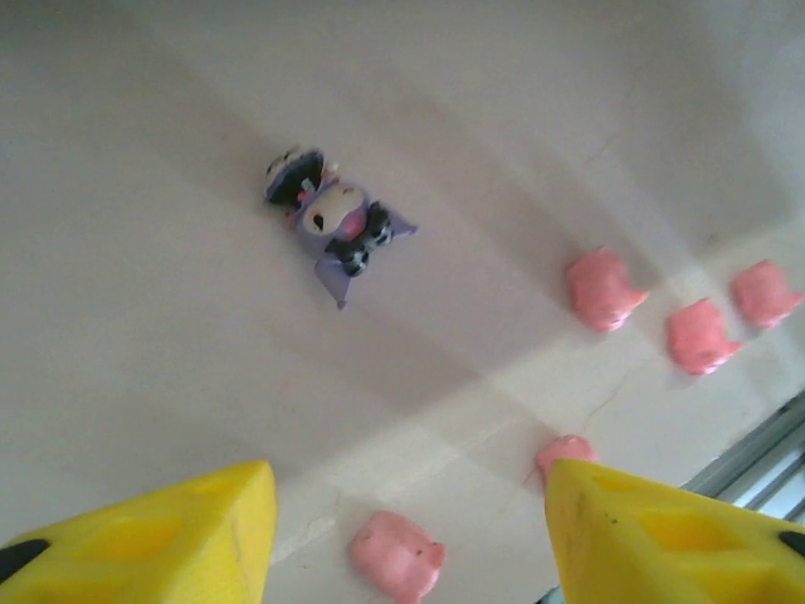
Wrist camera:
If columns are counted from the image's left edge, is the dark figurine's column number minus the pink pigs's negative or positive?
negative

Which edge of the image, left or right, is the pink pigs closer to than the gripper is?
right

